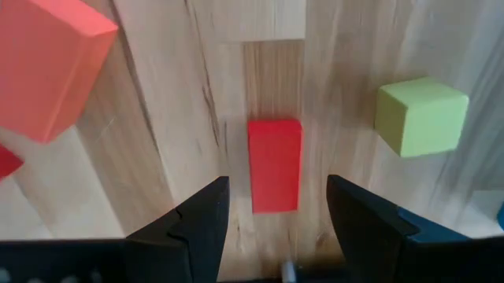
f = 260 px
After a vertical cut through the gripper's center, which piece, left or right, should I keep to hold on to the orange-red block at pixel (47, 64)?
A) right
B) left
B
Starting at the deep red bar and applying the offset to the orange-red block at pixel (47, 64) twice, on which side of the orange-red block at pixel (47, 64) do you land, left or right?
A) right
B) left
B
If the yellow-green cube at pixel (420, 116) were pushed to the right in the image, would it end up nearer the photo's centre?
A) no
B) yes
A
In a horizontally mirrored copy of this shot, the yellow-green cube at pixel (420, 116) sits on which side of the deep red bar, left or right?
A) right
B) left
B
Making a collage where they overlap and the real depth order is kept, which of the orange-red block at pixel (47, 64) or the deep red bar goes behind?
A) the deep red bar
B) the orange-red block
A
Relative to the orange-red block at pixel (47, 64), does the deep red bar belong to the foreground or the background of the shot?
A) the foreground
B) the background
B
